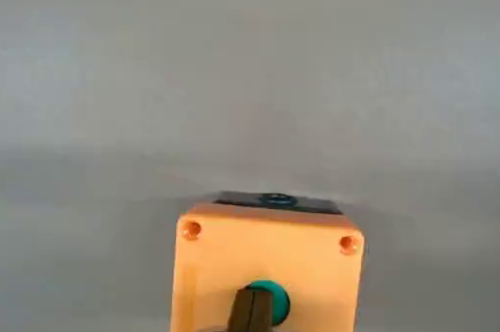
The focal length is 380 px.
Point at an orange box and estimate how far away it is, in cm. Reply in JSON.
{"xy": [231, 246], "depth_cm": 15.0}
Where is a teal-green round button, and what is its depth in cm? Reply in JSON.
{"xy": [280, 295], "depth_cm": 15.2}
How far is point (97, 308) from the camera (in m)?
0.24
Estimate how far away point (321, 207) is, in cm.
21.5
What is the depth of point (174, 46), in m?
0.22
